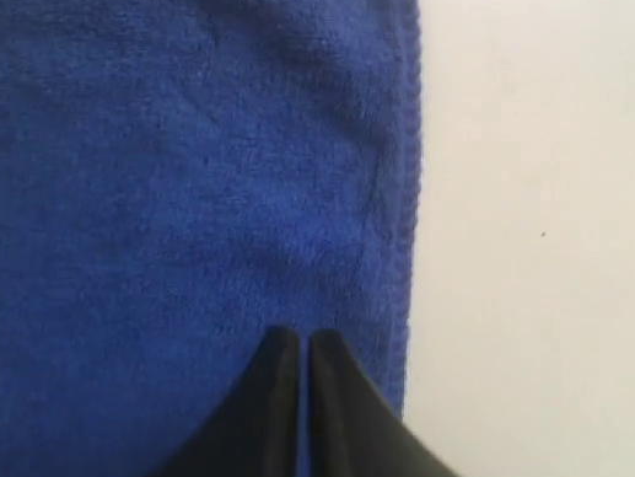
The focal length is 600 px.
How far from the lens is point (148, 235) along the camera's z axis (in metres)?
0.16

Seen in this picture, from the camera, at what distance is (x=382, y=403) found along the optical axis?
3.54 inches

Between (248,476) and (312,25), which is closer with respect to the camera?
(248,476)

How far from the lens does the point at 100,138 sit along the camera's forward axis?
0.513ft

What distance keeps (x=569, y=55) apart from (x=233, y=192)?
0.11 metres

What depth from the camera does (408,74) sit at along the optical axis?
170 millimetres

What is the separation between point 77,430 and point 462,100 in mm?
143

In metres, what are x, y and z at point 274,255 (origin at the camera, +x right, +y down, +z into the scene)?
(-0.012, 0.005, 0.169)

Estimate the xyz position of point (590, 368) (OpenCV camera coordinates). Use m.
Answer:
(0.086, 0.041, 0.197)

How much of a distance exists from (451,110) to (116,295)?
0.358 feet

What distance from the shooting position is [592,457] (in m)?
0.20

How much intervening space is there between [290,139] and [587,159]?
94mm

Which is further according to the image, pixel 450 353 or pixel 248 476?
pixel 450 353

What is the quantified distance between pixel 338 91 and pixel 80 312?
9.1 centimetres

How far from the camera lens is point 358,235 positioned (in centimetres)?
17.3

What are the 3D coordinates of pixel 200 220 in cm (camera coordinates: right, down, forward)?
(-3.2, -0.5, 16.4)

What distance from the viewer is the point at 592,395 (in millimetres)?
197

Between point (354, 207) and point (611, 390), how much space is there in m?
0.10

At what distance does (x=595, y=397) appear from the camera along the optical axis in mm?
198

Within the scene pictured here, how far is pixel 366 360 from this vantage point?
0.577 feet
